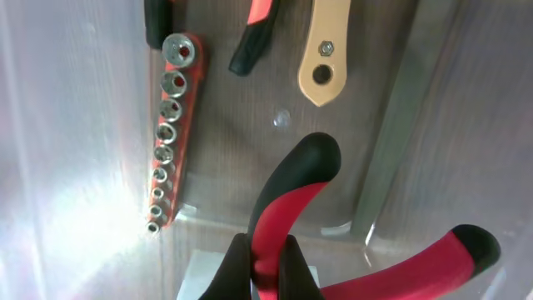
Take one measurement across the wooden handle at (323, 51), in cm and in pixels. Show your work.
Actual size ≈ 2.1 cm
Endpoints: (305, 51), (346, 53)
Size in the image = √((346 - 305)² + (53 - 51)²) = 41 px
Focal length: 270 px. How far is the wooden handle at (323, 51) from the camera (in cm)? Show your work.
Depth = focal length · actual size / size in the image = 270 · 2.1 / 41 = 13.8 cm
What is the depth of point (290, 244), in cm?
8.2
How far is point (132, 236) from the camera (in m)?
0.192
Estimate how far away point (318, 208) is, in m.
0.183
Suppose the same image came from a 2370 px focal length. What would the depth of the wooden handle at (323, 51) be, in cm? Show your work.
Depth = focal length · actual size / size in the image = 2370 · 2.1 / 41 = 121.4 cm
